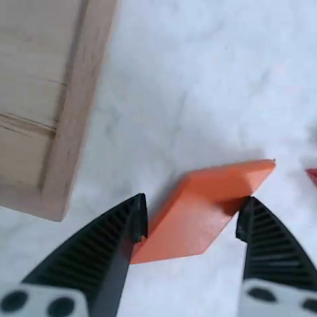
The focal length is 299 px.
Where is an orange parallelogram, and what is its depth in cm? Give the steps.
Location: (203, 221)
Opposite edges: (175, 189), (222, 228)
Size in the image = sqrt((222 - 175)^2 + (228 - 189)^2) = 61 px
Physical size ≈ 2.6 cm
Distance = focal length * physical size / size in the image = 299 * 2.6 / 61 = 12.7 cm
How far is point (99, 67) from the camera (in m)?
0.113
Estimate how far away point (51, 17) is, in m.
0.108
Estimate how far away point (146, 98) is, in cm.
11.7
